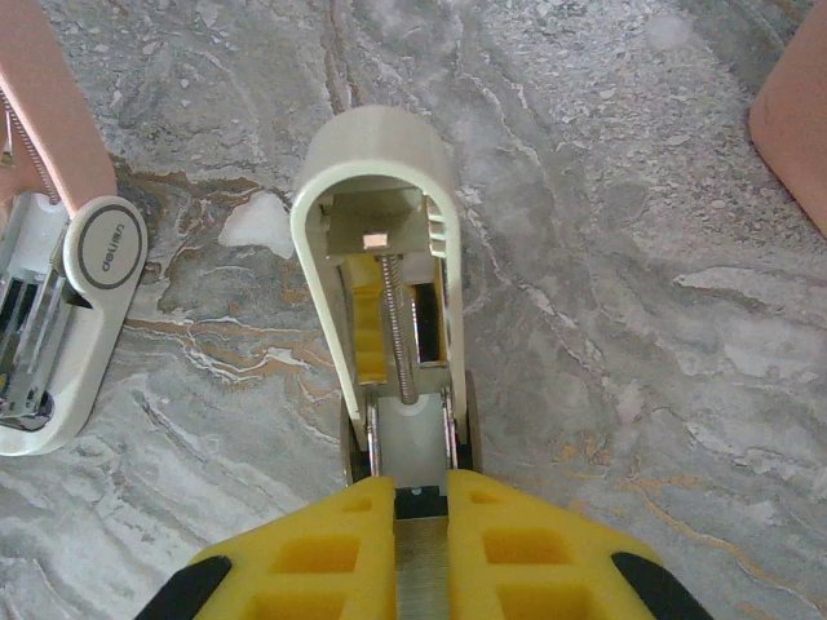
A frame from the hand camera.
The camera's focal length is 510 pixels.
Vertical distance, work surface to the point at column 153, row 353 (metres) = 0.000
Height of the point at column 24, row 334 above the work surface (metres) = 0.019
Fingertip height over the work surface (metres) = 0.025
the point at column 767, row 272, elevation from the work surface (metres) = 0.000
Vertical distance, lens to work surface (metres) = 0.124
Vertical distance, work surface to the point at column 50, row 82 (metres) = 0.043
